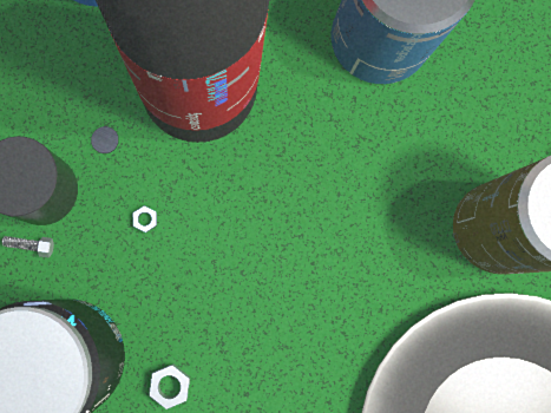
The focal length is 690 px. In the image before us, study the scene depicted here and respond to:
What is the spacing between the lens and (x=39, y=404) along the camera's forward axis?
0.367m

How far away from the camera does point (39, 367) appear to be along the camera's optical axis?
369 mm

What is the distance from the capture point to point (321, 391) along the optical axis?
498 mm

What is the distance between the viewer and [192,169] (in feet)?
1.676

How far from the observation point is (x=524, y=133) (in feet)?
1.740

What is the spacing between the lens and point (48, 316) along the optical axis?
373 millimetres

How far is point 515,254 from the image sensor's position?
430 millimetres

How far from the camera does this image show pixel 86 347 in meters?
0.384

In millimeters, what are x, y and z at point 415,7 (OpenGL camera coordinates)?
(82, 117, -420)

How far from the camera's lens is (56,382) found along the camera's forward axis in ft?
1.211
